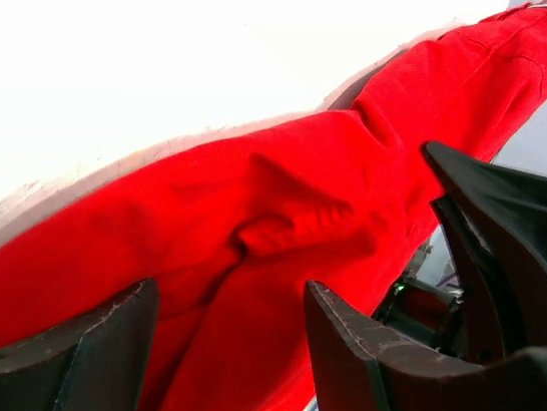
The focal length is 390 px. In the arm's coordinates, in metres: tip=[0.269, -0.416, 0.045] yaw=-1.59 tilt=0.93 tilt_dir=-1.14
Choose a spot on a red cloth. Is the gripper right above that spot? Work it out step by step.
Red cloth: at (232, 221)
Spot straight below the gripper: (201, 275)
Offset right in the picture ≈ 0.015 m
Offset up in the picture ≈ 0.019 m
Picture right, in the arm's axes = (cos(yaw), sin(yaw)) = (cos(-1.59), sin(-1.59)) = (-0.019, -1.000)
Picture up, in the arm's axes = (-sin(yaw), cos(yaw)) = (1.000, -0.019)
Move = offset right × picture right + offset up × picture up = 0.015 × (-0.019, -1.000) + 0.019 × (1.000, -0.019) = (0.019, -0.015) m
Goal = tip + move = (0.269, -0.416) + (0.019, -0.015) = (0.288, -0.431) m
Distance to move = √(0.019² + (-0.015)²) = 0.024 m
Lined up (within 0.02 m)? 0.024 ≥ 0.02, so no
